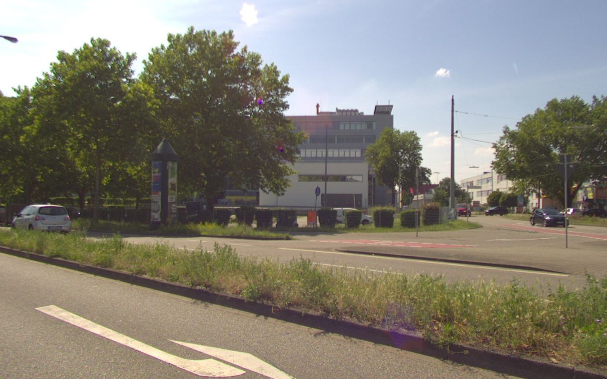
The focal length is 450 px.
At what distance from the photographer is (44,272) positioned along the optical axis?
374 inches

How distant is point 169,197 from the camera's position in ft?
84.9

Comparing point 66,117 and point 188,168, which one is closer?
point 66,117

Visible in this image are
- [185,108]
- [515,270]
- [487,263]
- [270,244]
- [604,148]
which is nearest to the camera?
[515,270]

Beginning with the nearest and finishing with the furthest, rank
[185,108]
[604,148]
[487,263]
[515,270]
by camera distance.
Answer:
[515,270]
[487,263]
[185,108]
[604,148]

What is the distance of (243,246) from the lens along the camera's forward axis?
18.0 metres

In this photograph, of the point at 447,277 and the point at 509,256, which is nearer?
the point at 447,277

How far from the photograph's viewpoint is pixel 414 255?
14.3m

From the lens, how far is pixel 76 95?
28.7 m

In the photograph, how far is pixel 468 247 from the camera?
59.4 feet

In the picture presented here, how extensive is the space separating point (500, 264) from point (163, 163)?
19479 mm

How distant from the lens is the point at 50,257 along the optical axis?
10793 millimetres

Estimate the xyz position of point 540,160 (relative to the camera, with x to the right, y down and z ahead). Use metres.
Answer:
(41.26, -4.82, 78.60)

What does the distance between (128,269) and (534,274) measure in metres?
8.95

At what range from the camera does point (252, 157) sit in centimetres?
4092

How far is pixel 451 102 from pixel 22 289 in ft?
114

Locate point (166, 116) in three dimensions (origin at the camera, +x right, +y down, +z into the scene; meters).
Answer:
(-10.69, -5.51, 35.08)

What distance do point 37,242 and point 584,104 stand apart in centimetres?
8973

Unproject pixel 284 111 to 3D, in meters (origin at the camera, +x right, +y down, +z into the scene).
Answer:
(-1.63, -6.56, 38.88)

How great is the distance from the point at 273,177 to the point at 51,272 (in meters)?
27.6

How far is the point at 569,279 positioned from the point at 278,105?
2804 centimetres

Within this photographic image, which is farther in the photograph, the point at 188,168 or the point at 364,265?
the point at 188,168

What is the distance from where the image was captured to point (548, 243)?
20.9 m
